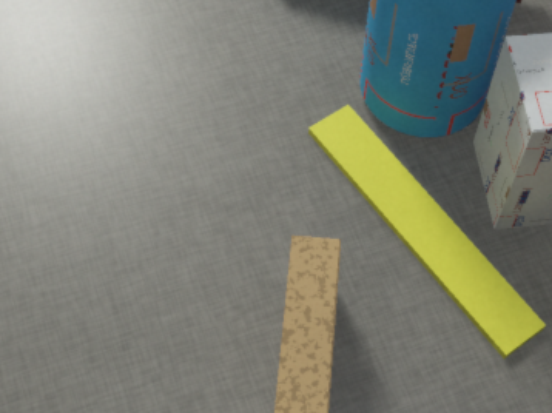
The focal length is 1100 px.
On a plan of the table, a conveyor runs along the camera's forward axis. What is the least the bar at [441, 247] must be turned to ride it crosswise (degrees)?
54°
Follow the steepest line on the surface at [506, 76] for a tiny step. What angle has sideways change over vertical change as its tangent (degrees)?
0°
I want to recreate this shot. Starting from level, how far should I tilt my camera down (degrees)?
60°
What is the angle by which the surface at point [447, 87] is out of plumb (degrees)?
0°
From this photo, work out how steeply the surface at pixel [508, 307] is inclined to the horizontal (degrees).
0°
